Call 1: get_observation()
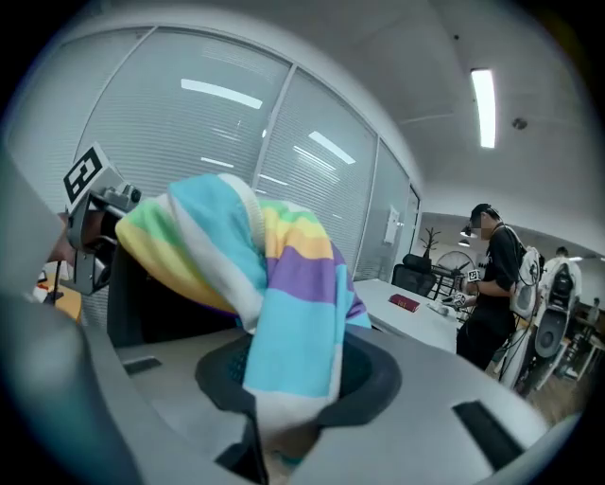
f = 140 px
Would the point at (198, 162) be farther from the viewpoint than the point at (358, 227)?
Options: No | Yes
No

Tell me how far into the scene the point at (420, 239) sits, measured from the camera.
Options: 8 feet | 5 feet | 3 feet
8 feet

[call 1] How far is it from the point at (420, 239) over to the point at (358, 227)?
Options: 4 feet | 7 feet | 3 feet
7 feet

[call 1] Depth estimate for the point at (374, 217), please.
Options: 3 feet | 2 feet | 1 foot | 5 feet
5 feet

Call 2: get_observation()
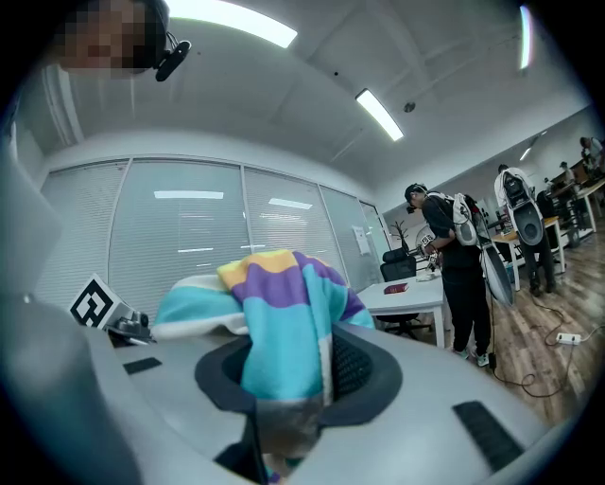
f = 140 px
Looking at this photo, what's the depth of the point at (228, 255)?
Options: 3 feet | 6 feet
3 feet

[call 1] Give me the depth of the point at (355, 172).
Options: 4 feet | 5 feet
4 feet

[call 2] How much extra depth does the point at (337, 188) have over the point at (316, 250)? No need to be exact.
2 feet.

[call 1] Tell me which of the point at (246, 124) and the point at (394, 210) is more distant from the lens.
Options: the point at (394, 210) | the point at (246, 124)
the point at (394, 210)

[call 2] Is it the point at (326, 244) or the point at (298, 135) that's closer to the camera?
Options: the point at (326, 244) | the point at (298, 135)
the point at (326, 244)

